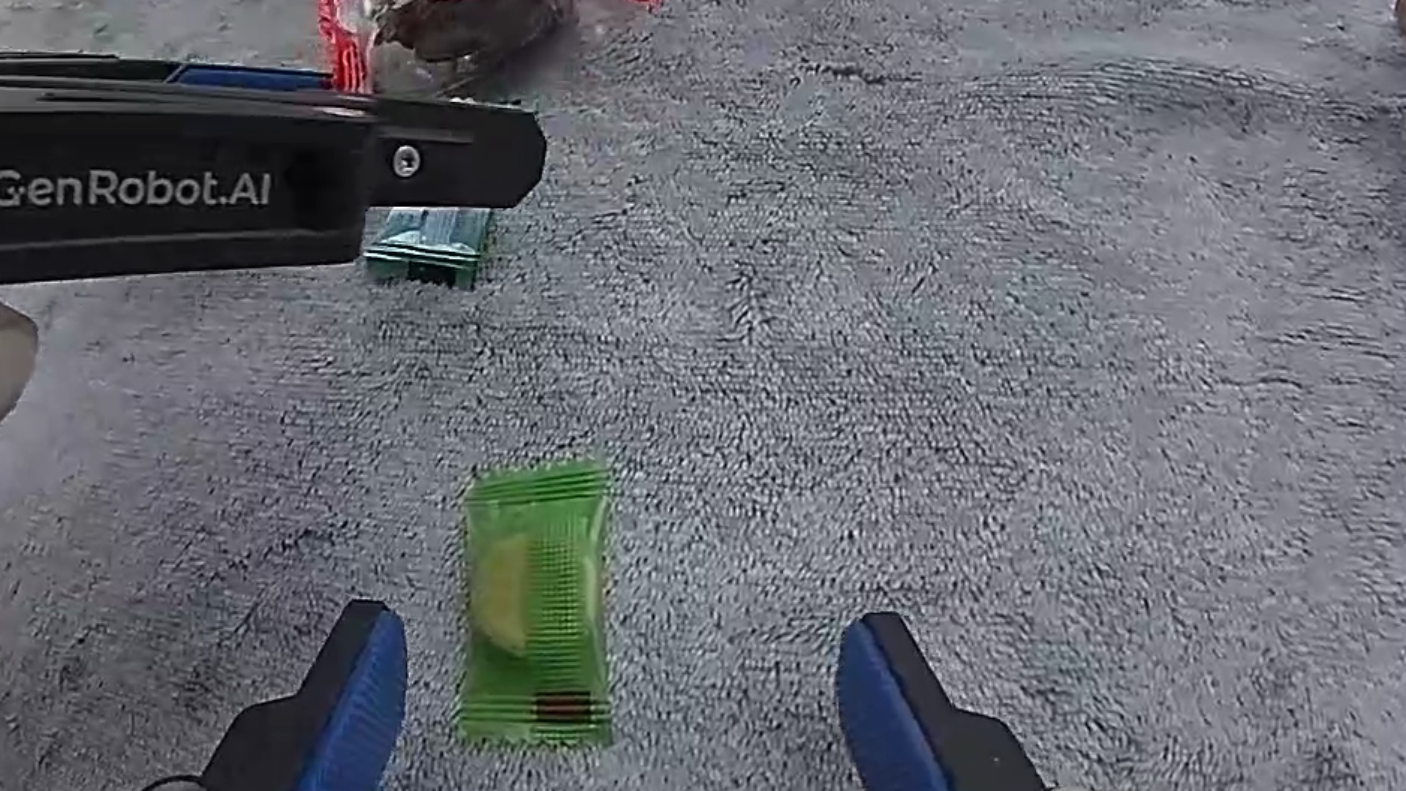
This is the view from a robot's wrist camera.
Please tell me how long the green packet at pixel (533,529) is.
about 46 millimetres

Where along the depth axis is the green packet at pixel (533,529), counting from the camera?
about 151 millimetres

